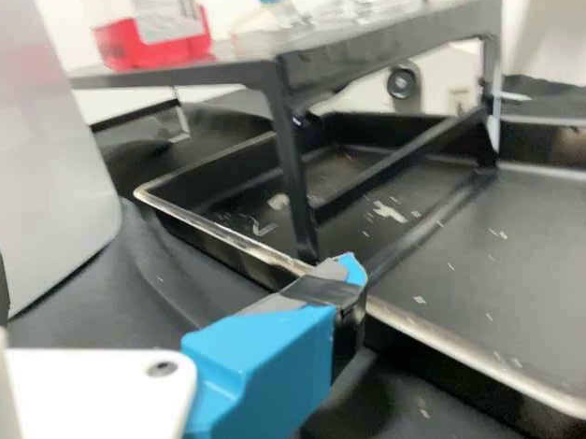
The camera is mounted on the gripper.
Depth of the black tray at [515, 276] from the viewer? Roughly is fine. ~259 mm
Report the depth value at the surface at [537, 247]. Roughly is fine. ~282 mm
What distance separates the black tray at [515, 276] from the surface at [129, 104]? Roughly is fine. ~759 mm
